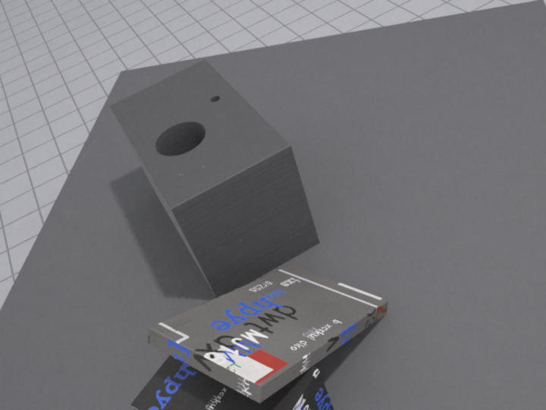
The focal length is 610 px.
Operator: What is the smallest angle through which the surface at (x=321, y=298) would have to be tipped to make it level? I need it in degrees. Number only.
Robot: 33
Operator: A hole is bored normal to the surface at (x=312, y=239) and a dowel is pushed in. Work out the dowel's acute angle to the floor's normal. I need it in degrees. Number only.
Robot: 90
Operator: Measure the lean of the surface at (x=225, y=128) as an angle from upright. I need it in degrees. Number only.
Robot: 90
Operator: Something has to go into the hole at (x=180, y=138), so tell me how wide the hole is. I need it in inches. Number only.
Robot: 1.2
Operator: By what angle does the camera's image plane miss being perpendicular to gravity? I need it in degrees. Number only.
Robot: 48
